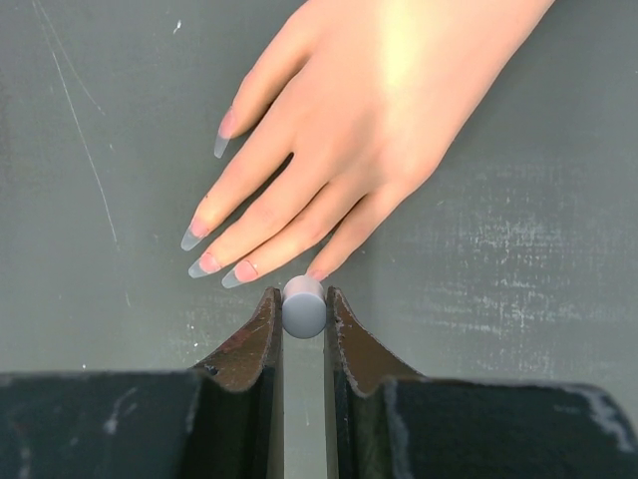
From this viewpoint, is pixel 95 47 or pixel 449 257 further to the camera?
pixel 95 47

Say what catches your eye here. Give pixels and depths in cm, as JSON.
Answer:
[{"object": "round grey polish cap", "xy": [304, 310], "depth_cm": 12.6}]

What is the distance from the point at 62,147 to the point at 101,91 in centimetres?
3.9

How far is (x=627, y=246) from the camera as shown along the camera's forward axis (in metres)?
0.164

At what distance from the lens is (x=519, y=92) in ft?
0.541

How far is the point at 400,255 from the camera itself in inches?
7.27

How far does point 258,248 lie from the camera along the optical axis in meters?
0.187

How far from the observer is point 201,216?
0.190 m

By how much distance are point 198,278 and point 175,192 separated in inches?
1.85

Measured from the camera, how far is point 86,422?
0.105 ft

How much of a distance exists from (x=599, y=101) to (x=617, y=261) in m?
0.068

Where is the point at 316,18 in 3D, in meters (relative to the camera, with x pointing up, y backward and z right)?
(0.088, -0.151, -0.001)

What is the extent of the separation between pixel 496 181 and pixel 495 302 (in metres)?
0.055

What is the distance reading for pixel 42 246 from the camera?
0.741ft

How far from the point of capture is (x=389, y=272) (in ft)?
0.613

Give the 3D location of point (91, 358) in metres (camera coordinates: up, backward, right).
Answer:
(-0.069, -0.230, -0.135)

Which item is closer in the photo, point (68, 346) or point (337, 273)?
point (337, 273)

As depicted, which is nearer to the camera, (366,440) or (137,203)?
(366,440)
